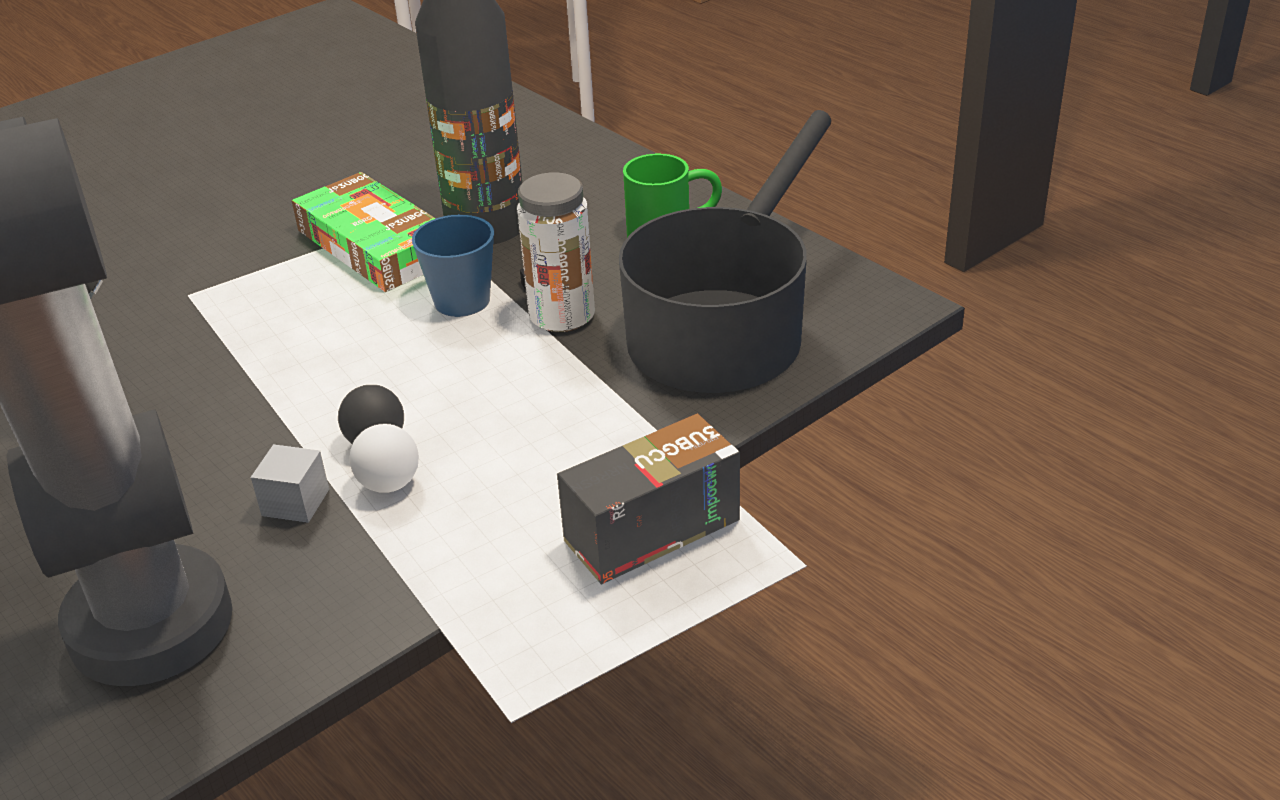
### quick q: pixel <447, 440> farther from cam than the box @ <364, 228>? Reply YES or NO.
NO

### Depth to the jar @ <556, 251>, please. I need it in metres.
1.29 m

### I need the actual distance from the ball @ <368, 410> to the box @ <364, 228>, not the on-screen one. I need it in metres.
0.33 m

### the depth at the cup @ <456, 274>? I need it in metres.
1.34 m

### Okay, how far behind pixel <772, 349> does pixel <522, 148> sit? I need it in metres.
0.40 m

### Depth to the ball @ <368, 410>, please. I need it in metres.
1.19 m

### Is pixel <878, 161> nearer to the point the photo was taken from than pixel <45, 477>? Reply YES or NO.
NO

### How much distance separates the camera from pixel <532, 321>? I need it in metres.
1.36 m

